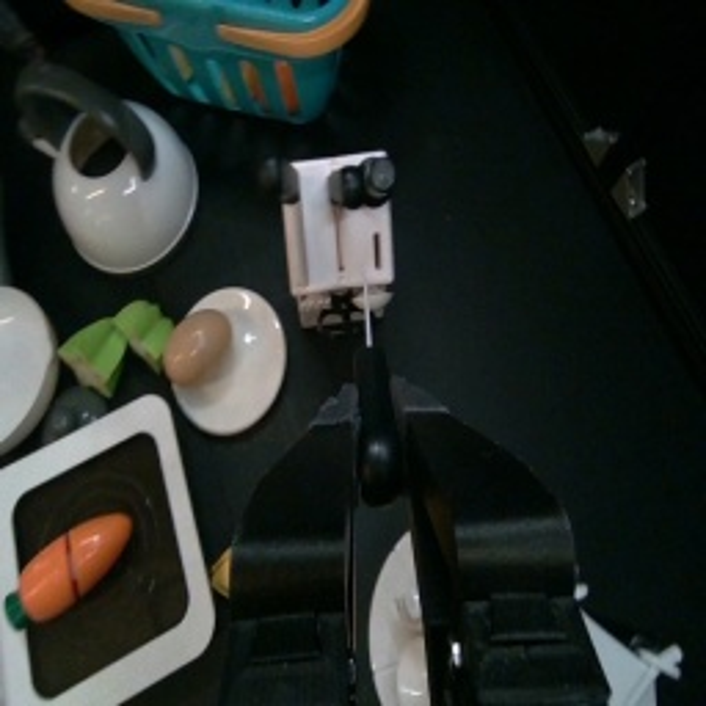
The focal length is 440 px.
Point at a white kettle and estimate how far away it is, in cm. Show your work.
Location: (125, 188)
Edges: (54, 182), (169, 130)
Size in pixels = √((169 - 54)² + (182 - 130)²) = 126 px
True size ≈ 9.5 cm
Distance = focal length × true size / size in pixels = 440 × 9.5 / 126 = 33.2 cm
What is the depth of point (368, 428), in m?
0.12
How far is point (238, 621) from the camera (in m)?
0.07
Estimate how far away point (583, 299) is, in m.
0.38
